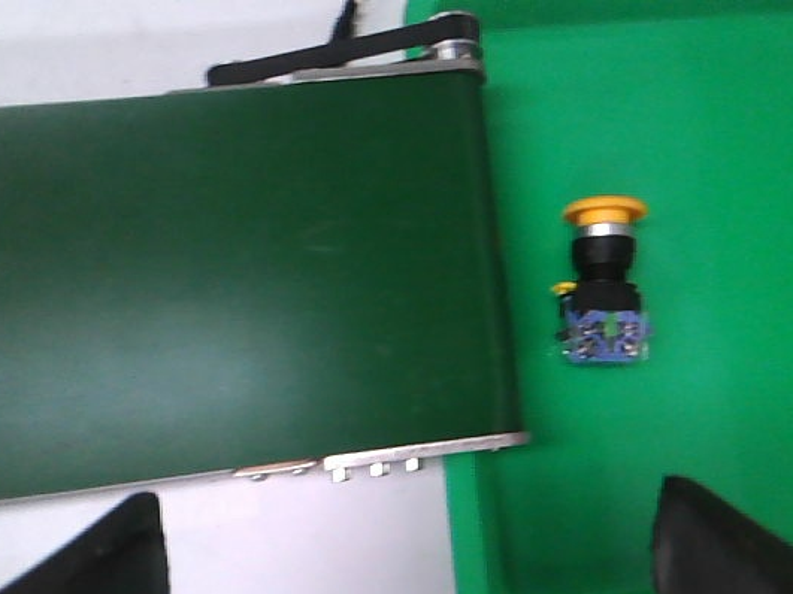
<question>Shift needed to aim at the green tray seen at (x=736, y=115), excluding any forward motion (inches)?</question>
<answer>Right 6.6 inches, up 1.8 inches.</answer>
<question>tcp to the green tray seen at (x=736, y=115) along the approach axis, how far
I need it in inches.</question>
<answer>12.2 inches.</answer>
